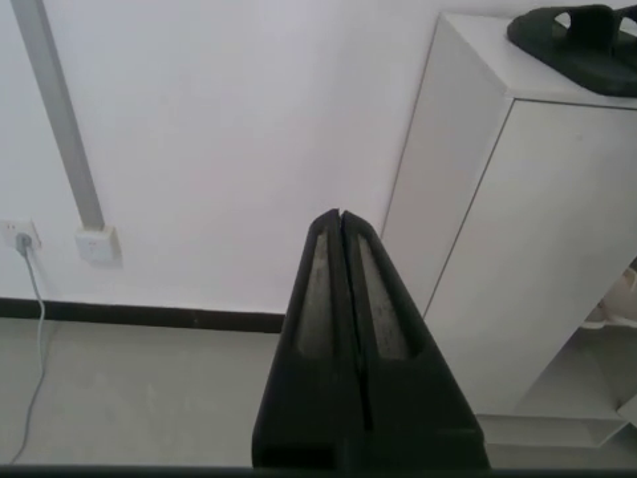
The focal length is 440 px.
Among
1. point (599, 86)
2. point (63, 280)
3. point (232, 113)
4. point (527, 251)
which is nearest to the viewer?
point (599, 86)

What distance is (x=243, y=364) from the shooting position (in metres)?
0.915

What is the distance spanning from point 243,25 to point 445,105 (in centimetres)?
29.1

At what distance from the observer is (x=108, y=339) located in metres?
0.916

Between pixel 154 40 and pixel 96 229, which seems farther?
pixel 96 229

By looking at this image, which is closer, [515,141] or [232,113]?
[515,141]

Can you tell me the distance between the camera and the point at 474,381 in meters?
0.709

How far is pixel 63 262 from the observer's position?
830 millimetres

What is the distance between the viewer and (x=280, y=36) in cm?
59.6

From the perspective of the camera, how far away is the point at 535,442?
0.898 meters

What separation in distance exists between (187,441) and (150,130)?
0.571 metres

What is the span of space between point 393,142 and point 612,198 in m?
0.323

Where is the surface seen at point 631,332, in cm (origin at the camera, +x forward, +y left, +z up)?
(79.4, -56.8, -17.1)

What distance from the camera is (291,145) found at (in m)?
0.696

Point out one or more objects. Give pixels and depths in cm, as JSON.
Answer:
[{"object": "pale slipper", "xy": [625, 295], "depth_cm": 75.8}]

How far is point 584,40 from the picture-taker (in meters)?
0.448

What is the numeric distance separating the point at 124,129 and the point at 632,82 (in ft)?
2.114

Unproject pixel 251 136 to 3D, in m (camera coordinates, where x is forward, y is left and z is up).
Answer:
(0.683, 0.108, 0.163)
